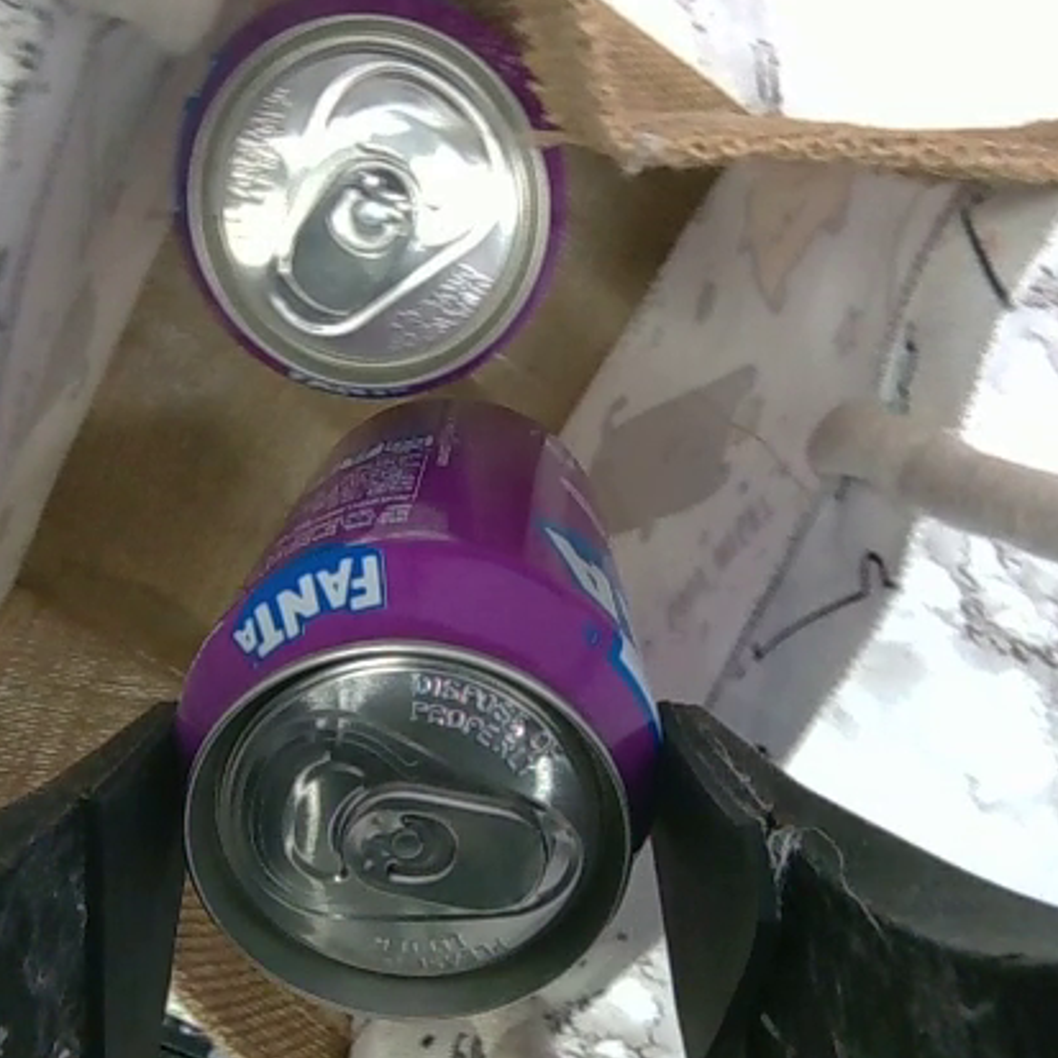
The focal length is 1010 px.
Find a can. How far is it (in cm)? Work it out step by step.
Pixel: (421, 731)
Endpoints: (181, 726), (648, 692)
Apparent size = √((648 - 181)² + (726 - 692)²) = 468 px
Real size ≈ 5.7 cm
Distance = focal length · real size / apparent size = 1010 · 5.7 / 468 = 12.3 cm
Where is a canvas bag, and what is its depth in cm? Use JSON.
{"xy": [113, 603], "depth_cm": 29.5}
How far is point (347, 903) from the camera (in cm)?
12.5
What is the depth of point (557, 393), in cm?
28.1
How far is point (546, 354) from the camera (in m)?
0.28
